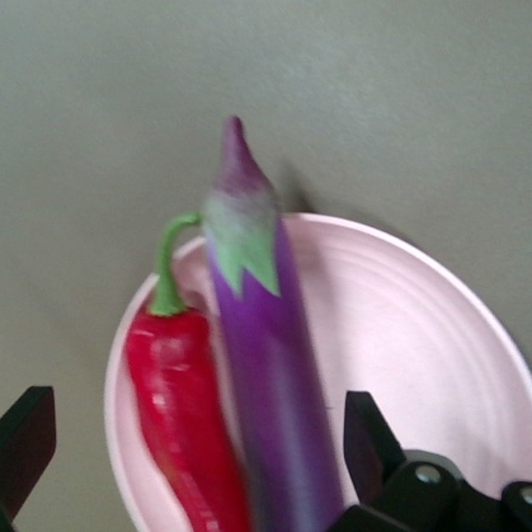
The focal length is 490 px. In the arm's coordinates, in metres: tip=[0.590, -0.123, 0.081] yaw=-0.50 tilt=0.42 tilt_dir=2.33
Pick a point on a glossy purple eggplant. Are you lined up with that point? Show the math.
Glossy purple eggplant: at (296, 494)
Spot straight below the gripper: (236, 393)
Error right in the image ≈ 0.022 m
Error up in the image ≈ -0.038 m
Image right, in the arm's axes = (cos(yaw), sin(yaw)) = (cos(-0.50), sin(-0.50)) = (0.878, -0.479)
Image up, in the arm's axes = (-sin(yaw), cos(yaw)) = (0.479, 0.878)
Move = error right · image right + error up · image up = 0.022 · (0.878, -0.479) + (-0.038) · (0.479, 0.878) = (0.001, -0.044) m
Target = tip + move = (0.590, -0.123) + (0.001, -0.044) = (0.591, -0.167) m
Length of the move = √(0.001² + (-0.044)²) = 0.044 m
Lined up (within 0.02 m)? 0.044 ≥ 0.02, so no
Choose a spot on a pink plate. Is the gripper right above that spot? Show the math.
Pink plate: at (403, 334)
Spot straight below the gripper: (236, 393)
Error right in the image ≈ 0.059 m
Error up in the image ≈ 0.017 m
Image right, in the arm's axes = (cos(yaw), sin(yaw)) = (cos(-0.50), sin(-0.50)) = (0.878, -0.479)
Image up, in the arm's axes = (-sin(yaw), cos(yaw)) = (0.479, 0.878)
Move = error right · image right + error up · image up = 0.059 · (0.878, -0.479) + 0.017 · (0.479, 0.878) = (0.060, -0.013) m
Target = tip + move = (0.590, -0.123) + (0.060, -0.013) = (0.650, -0.136) m
Length of the move = √(0.060² + (-0.013)²) = 0.061 m
Lined up (within 0.02 m)? 0.061 ≥ 0.02, so no
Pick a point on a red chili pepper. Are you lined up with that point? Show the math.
Red chili pepper: at (169, 354)
Spot straight below the gripper: (236, 393)
Error right in the image ≈ -0.041 m
Error up in the image ≈ 0.008 m
Image right, in the arm's axes = (cos(yaw), sin(yaw)) = (cos(-0.50), sin(-0.50)) = (0.878, -0.479)
Image up, in the arm's axes = (-sin(yaw), cos(yaw)) = (0.479, 0.878)
Move = error right · image right + error up · image up = -0.041 · (0.878, -0.479) + 0.008 · (0.479, 0.878) = (-0.032, 0.027) m
Target = tip + move = (0.590, -0.123) + (-0.032, 0.027) = (0.558, -0.096) m
Length of the move = √((-0.032)² + 0.027²) = 0.042 m
Lined up (within 0.02 m)? 0.042 ≥ 0.02, so no
